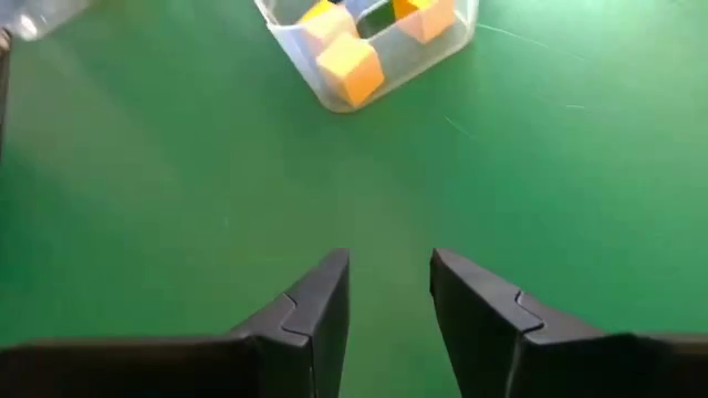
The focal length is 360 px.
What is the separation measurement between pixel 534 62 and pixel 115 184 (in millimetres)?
327

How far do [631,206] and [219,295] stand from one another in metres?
0.233

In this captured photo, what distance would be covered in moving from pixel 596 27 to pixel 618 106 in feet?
0.209

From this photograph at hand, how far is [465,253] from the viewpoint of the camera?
0.192 m

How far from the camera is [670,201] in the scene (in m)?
0.174

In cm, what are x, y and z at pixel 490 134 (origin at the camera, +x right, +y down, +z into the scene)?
(7.7, -4.0, 21.6)

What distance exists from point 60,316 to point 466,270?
0.963 feet

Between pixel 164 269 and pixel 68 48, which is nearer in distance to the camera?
pixel 164 269

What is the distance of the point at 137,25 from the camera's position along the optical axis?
39.6cm

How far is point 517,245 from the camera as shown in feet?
0.609

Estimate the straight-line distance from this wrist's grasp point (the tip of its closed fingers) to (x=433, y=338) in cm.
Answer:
8.9

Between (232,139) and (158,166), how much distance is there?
0.067m

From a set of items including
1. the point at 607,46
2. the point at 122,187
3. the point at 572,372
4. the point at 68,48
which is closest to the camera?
the point at 572,372

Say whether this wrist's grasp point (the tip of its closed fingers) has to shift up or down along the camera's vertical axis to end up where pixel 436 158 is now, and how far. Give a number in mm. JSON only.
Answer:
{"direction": "up", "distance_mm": 44}

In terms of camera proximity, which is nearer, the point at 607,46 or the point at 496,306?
the point at 496,306

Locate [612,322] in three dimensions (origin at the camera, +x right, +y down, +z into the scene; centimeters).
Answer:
(11.2, 5.5, 16.0)

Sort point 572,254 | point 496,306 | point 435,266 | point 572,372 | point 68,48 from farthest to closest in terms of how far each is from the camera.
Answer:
point 68,48, point 572,254, point 435,266, point 496,306, point 572,372

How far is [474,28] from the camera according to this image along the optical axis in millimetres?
241

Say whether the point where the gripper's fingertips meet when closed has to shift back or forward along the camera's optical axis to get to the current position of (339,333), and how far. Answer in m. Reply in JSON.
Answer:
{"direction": "back", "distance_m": 0.025}

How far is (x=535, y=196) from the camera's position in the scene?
0.194 m

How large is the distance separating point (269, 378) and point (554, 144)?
0.208 meters

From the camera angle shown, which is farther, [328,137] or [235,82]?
[235,82]

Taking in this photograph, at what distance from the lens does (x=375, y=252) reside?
0.206 m

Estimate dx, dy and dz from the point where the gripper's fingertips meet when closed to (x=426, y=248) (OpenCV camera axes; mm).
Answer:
(25, 8, 89)

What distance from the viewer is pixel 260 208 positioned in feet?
0.791

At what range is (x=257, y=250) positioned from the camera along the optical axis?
22.8 centimetres

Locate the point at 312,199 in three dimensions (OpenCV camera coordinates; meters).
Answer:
(-0.032, 0.000, 0.233)
